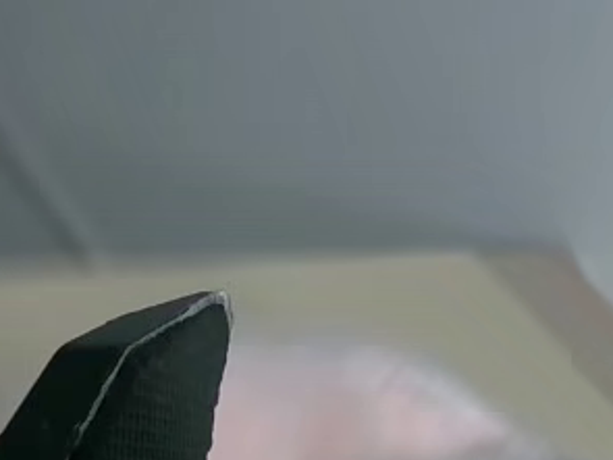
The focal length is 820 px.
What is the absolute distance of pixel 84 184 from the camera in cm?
94.9

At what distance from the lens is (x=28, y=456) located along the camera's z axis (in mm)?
67

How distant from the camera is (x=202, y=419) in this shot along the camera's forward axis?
95 millimetres

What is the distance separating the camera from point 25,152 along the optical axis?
0.995 meters

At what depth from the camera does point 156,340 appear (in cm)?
8.4
